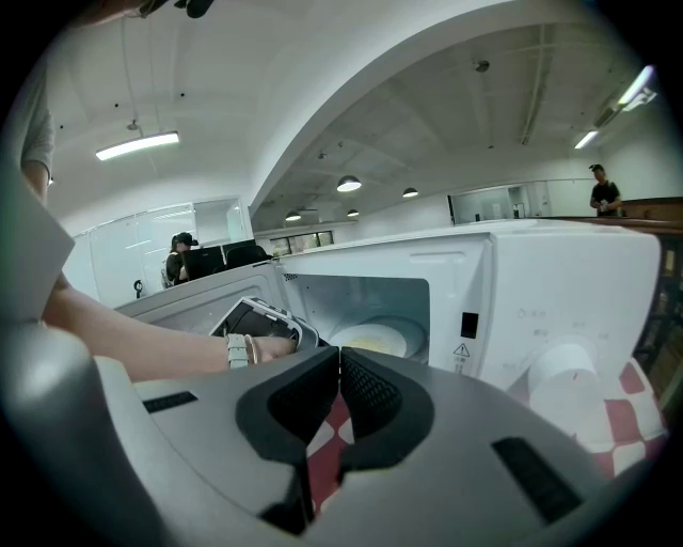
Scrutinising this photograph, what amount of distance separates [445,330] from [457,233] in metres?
0.077

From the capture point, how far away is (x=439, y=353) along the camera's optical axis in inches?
4.81

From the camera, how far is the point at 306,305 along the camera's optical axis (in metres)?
0.372

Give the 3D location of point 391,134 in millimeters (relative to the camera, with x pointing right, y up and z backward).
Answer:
(1109, 3223, -3015)

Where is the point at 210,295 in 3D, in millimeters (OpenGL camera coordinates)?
(-222, -40, -223)

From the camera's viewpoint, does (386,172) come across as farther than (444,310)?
Yes

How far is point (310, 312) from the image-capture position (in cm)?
38.3

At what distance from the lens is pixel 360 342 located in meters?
0.309

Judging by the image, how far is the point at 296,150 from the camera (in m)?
1.471

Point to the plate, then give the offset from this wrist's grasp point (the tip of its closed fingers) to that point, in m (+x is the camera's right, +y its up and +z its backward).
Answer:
(367,339), offset (0.056, -0.086, -0.209)

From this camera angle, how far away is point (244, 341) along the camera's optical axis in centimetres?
13.6

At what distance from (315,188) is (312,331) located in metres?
6.061

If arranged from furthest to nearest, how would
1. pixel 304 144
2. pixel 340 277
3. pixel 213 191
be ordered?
pixel 213 191
pixel 304 144
pixel 340 277

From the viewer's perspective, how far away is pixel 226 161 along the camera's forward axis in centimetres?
241.3

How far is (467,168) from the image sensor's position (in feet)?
12.363

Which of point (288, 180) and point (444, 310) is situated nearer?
point (444, 310)

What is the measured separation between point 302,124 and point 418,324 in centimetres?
175.7

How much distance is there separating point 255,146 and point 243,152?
2.493ft
